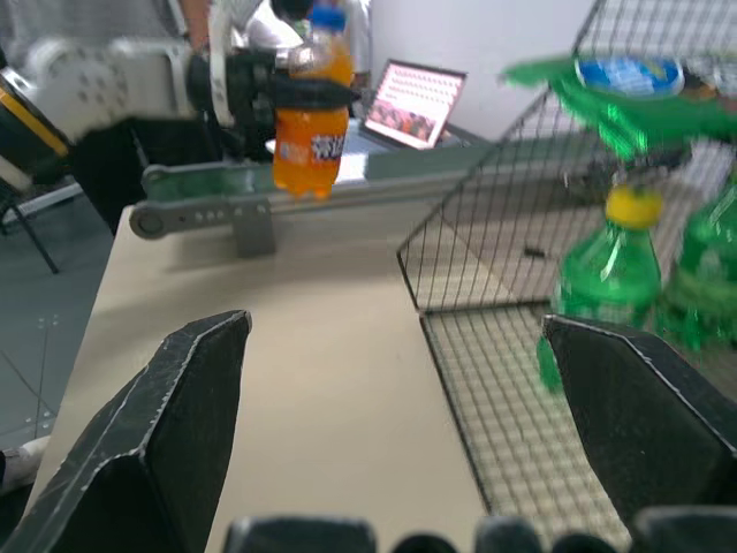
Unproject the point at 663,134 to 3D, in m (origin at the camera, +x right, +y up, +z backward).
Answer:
(0.128, 0.060, -0.190)

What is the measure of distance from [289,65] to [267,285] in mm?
199

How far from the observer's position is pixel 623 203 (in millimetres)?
257

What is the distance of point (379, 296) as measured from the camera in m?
0.422

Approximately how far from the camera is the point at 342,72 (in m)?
0.364

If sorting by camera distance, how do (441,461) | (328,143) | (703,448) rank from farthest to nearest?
(328,143), (441,461), (703,448)

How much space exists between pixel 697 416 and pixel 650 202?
0.758 ft

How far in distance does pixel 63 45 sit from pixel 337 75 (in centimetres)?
20.6

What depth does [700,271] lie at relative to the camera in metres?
0.341

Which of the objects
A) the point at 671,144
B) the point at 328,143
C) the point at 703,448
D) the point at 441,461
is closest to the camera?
the point at 703,448

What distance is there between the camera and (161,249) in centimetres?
48.0

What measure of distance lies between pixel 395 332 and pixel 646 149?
0.238 metres

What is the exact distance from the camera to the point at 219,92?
36.2 cm

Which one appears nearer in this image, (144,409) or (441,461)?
(144,409)

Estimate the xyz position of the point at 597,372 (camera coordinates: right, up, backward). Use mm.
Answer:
(43, -18, -82)

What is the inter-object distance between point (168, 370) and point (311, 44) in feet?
1.131

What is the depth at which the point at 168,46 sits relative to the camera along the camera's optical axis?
1.191ft

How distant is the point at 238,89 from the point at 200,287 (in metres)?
0.187

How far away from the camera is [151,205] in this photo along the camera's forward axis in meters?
0.414

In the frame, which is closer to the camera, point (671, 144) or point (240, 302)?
point (671, 144)

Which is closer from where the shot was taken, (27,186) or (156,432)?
(156,432)

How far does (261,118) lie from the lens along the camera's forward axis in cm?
37.9

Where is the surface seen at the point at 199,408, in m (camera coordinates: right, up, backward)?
(-0.026, -0.021, -0.072)
